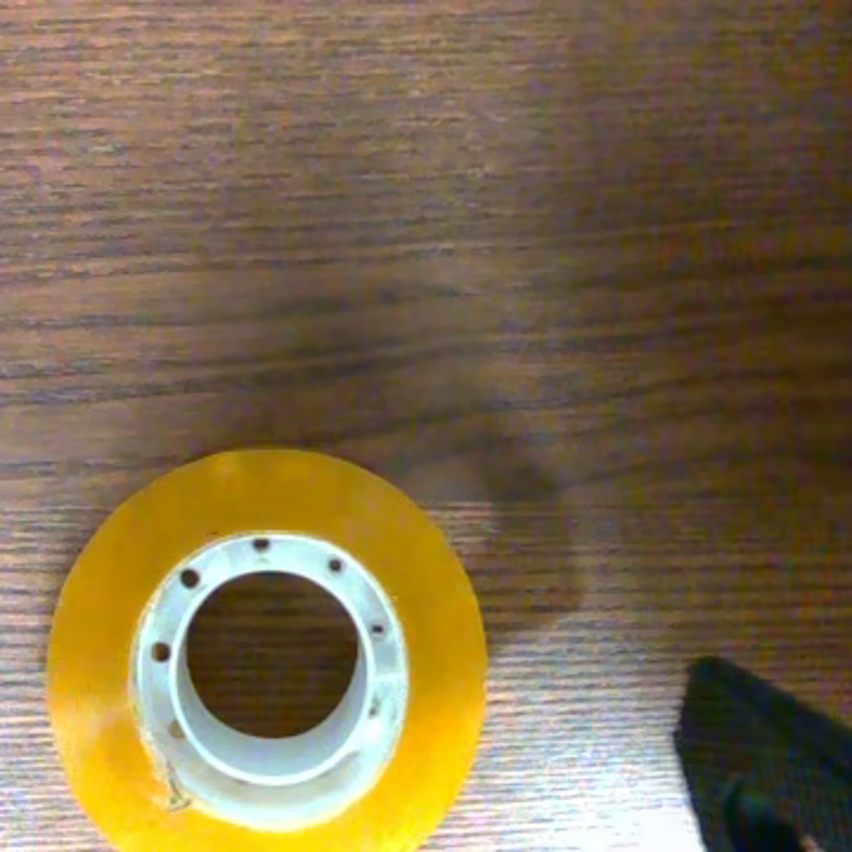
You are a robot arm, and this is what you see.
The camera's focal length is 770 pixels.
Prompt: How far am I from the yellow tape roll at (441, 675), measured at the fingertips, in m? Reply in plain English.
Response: The gap from the gripper tips to the yellow tape roll at (441, 675) is around 0.014 m.

